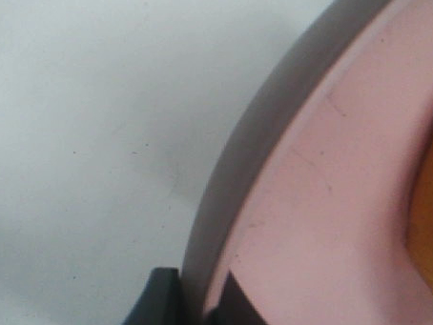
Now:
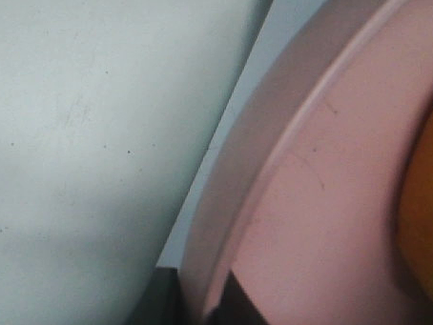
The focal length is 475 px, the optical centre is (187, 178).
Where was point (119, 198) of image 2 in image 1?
hidden
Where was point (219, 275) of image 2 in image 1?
moved
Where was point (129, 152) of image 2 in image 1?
out of view
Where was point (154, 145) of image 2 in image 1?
out of view
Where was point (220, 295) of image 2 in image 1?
on the gripper
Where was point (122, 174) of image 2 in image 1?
hidden
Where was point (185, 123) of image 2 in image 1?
out of view
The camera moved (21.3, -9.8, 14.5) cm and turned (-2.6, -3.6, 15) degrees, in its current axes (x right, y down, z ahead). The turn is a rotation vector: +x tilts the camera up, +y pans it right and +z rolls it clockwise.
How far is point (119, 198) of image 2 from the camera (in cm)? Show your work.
Same point in image 1: hidden, so can't triangulate
Estimated depth ~ 20.5 cm
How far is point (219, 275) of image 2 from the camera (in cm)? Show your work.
Same point in image 1: it moved, so can't triangulate
Estimated depth ~ 9.0 cm
